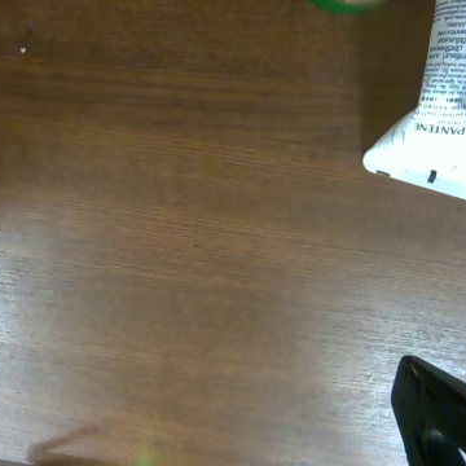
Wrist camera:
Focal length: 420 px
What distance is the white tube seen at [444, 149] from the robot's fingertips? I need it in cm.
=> It's 18.3 centimetres.
